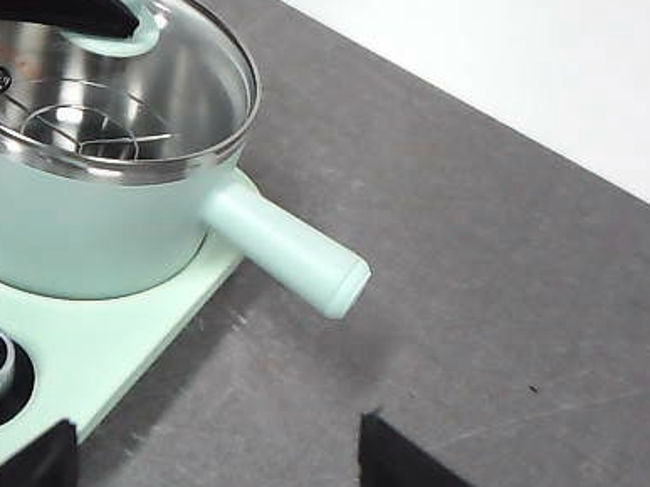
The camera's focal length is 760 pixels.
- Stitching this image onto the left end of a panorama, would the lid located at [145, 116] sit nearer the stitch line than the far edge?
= no
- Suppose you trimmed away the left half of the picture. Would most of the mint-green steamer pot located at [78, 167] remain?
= no
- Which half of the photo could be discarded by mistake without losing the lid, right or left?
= right
